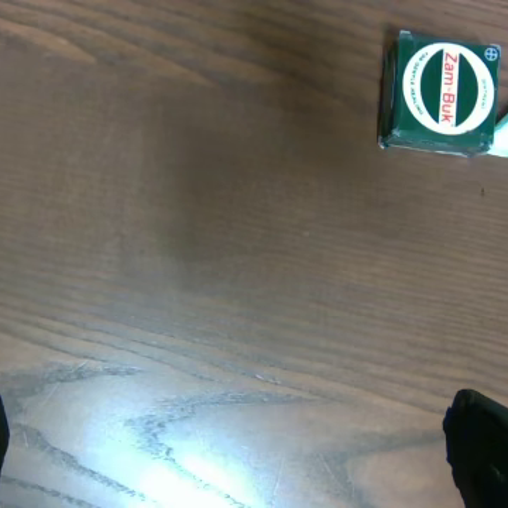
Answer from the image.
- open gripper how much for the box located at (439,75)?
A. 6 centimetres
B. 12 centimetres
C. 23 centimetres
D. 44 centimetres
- A
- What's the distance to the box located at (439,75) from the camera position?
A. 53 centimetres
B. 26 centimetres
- B
